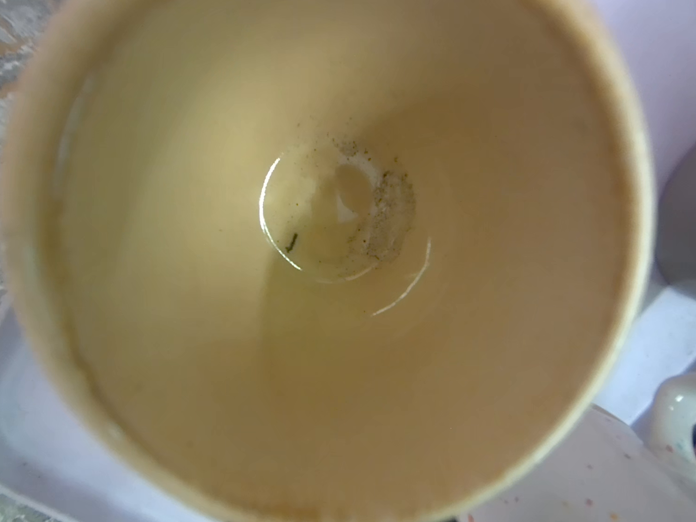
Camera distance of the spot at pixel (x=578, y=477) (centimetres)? about 10.2 centimetres
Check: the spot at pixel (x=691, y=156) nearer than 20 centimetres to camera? yes
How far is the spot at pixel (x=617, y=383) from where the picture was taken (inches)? about 6.2 inches
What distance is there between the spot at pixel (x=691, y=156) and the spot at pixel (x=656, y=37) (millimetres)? about 47 millimetres
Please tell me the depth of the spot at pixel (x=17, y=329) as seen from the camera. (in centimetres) about 12.5 centimetres
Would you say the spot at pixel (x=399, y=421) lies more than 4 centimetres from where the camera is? yes
